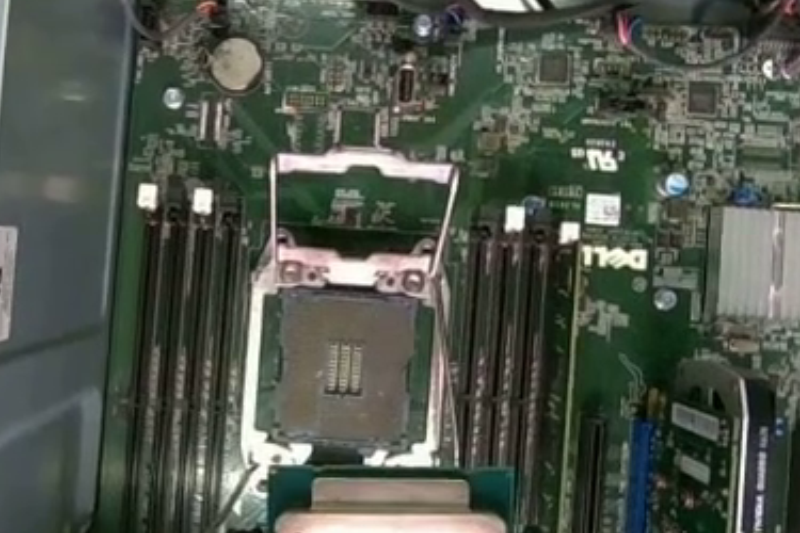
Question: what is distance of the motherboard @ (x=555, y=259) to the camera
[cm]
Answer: Looks like 31.6 cm.

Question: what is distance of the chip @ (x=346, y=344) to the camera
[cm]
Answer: Looks like 32.2 cm.

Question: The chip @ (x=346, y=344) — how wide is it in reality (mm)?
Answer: Looks like 49 mm.

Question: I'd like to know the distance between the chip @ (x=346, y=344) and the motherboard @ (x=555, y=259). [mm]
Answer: roughly 85 mm

